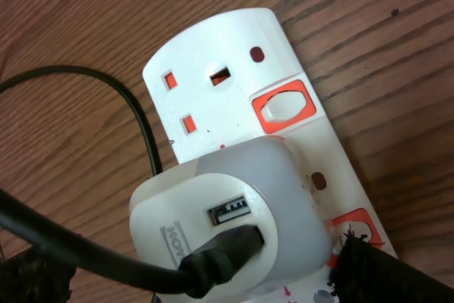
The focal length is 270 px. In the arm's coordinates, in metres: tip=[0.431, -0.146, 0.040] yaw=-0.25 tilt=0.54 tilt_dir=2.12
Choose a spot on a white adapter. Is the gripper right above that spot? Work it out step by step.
White adapter: pixel (227, 190)
Going straight down, the gripper lands at: (208, 250)
Gap right in the picture ≈ 0.009 m
Gap up in the picture ≈ 0.024 m
Picture right, in the arm's axes = (cos(yaw), sin(yaw)) = (cos(-0.25), sin(-0.25)) = (0.969, -0.247)
Picture up, in the arm's axes = (-sin(yaw), cos(yaw)) = (0.247, 0.969)
Move = gap right * picture right + gap up * picture up = 0.009 * (0.969, -0.247) + 0.024 * (0.247, 0.969) = (0.015, 0.021) m
Target = tip + move = (0.431, -0.146) + (0.015, 0.021) = (0.446, -0.125) m
Distance to move = sqrt(0.015^2 + 0.021^2) = 0.026 m
Lined up (within 0.02 m)? 0.026 >= 0.02, so no
